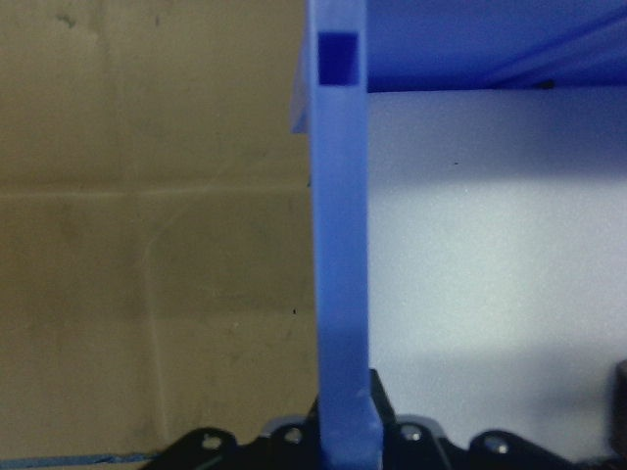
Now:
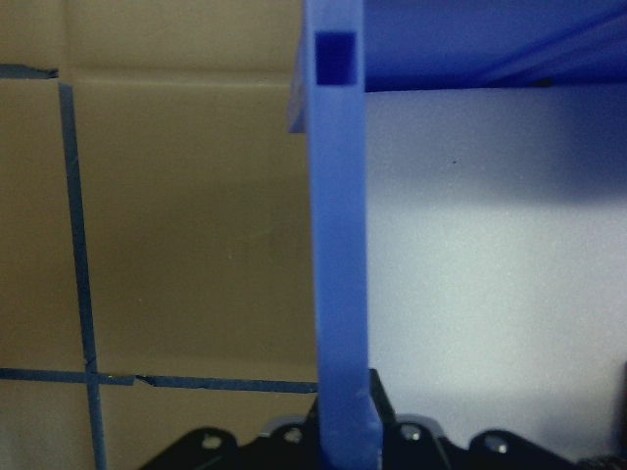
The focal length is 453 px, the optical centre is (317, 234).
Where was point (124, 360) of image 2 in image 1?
out of view
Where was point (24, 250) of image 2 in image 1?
out of view
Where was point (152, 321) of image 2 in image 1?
out of view
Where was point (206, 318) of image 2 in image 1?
out of view
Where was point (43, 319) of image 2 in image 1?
out of view
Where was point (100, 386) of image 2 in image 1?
out of view
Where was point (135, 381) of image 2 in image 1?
out of view
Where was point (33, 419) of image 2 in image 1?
out of view
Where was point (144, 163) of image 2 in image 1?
out of view
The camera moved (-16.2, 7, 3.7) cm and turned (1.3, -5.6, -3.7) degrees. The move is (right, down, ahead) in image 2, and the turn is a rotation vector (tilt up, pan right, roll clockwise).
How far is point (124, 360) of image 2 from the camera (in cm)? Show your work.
Match in image 1: out of view, so can't triangulate
Depth by eye: about 36.4 cm
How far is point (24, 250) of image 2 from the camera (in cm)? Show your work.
Match in image 1: out of view, so can't triangulate
Depth by eye: about 34.8 cm
